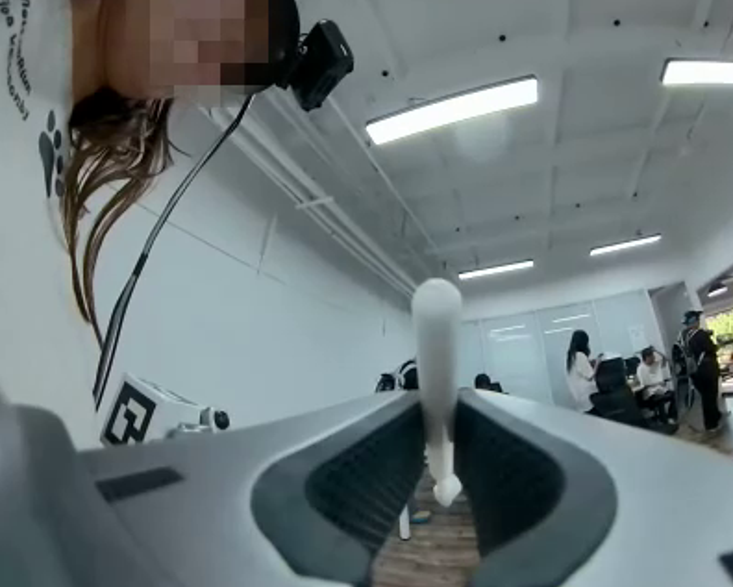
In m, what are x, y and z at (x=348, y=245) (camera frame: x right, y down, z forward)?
(-0.217, -0.566, 3.327)

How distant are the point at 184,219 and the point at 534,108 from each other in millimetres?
3496

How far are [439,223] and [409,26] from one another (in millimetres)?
3137

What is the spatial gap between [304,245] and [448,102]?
2150 millimetres

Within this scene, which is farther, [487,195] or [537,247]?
[537,247]

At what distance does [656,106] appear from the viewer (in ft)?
5.54

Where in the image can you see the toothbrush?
(435, 339)

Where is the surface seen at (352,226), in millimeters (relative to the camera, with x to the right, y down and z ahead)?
(-158, -691, 2900)

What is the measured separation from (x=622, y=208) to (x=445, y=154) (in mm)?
3440

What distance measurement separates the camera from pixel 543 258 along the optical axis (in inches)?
189.68

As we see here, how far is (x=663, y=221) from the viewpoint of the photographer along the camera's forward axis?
3.45 m

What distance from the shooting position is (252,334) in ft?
8.13

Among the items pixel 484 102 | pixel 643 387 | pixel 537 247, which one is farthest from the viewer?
pixel 537 247

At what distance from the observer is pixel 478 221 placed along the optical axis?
4.34 metres

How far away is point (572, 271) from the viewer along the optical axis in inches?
175.30

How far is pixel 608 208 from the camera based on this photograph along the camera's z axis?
11.451 ft

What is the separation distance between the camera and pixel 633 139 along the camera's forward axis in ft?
7.11

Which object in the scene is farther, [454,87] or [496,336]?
[496,336]
